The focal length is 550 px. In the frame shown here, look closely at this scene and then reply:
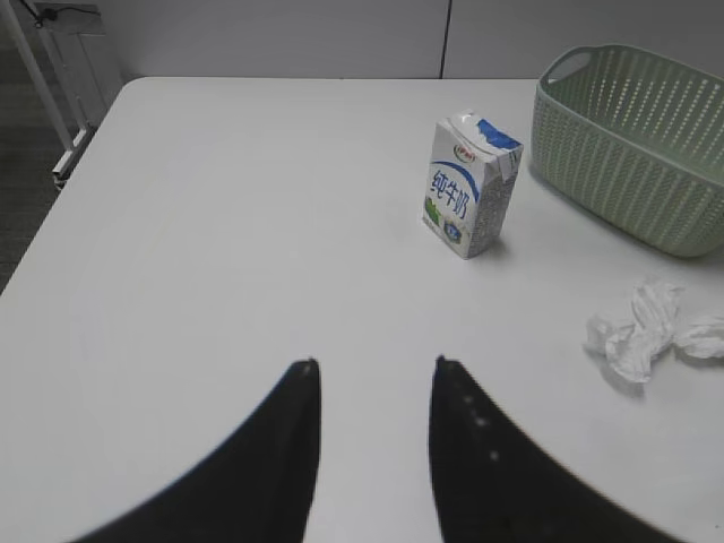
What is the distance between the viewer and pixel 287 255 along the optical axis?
19.17 inches

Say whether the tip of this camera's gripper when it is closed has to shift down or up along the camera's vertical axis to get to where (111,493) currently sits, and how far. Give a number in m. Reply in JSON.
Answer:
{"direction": "down", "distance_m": 0.112}

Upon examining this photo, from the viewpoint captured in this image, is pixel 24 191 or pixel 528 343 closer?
pixel 528 343

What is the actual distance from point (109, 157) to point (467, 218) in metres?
0.379

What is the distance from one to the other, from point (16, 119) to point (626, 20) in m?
1.992

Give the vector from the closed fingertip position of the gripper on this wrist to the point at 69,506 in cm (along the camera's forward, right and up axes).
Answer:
(21.4, -17.9, -11.7)

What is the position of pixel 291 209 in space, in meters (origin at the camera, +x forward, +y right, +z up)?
(0.529, -0.071, 0.044)

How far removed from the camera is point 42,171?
1.749m

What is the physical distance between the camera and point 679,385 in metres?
0.404

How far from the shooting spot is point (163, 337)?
422 millimetres

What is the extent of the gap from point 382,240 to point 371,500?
9.04 inches

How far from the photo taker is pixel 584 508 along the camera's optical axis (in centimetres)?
6.7

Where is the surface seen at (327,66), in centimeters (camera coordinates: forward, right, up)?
(70.5, -4.8, 24.0)

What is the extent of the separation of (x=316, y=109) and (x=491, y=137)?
0.290m

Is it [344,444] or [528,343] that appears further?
[528,343]

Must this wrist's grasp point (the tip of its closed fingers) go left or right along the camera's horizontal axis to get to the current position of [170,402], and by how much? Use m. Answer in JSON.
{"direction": "left", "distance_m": 0.137}

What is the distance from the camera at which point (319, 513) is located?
33.6 cm

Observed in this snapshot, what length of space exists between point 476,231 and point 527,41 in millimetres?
358

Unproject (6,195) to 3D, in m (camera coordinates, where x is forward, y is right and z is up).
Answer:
(1.664, -1.067, 0.180)

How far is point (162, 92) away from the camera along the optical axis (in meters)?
0.672

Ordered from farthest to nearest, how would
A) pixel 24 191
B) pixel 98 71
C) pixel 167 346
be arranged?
pixel 24 191
pixel 98 71
pixel 167 346

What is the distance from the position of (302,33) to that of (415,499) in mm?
543

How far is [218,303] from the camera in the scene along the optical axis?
44.7 cm

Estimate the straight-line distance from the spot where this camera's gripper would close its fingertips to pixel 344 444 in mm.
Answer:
263

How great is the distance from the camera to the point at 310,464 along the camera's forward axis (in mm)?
104

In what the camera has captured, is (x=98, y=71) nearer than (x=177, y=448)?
No

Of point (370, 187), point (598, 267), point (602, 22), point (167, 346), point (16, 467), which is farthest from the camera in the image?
point (602, 22)
